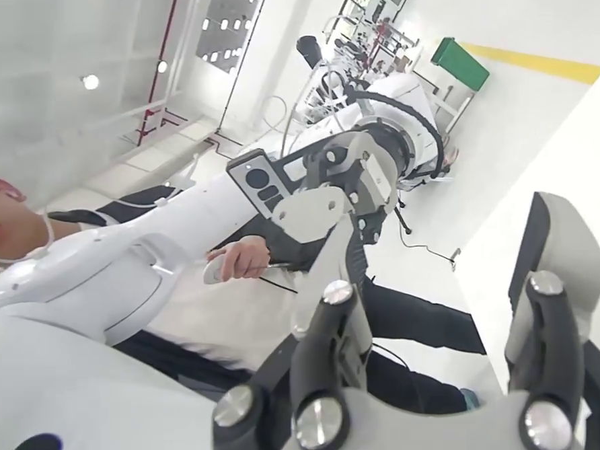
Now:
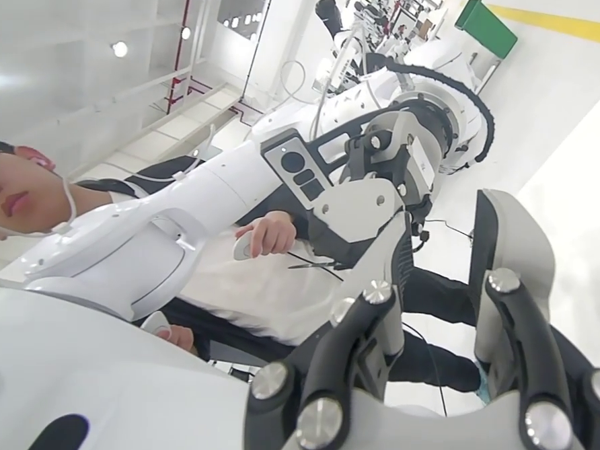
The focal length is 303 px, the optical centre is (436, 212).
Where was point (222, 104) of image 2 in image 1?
[198, 136]
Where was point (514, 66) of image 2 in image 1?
[486, 98]
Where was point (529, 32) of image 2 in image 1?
[498, 68]
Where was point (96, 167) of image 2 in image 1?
[56, 202]
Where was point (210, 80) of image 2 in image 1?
[185, 112]
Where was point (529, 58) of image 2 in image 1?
[499, 91]
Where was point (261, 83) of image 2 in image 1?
[239, 115]
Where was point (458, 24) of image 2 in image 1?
[434, 60]
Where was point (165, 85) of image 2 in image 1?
[137, 117]
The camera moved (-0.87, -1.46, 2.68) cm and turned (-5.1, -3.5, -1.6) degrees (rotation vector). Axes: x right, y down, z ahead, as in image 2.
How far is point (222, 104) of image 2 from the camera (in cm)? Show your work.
Same point in image 1: (198, 136)
Lens distortion: small
With the camera's turn undone = (198, 136) rotated by (5.1, 3.5, 1.6) degrees = (223, 104)
Parallax in x = 223 - 222 = 1 px, too small to triangulate
Depth ≈ 701.5 cm
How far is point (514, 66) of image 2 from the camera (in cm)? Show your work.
Same point in image 1: (486, 98)
Lens distortion: small
With the camera's turn undone = (486, 98) rotated by (5.1, 3.5, 1.6) degrees = (511, 66)
Parallax in x = 511 - 514 = -3 px, too small to triangulate
Depth ≈ 245.6 cm
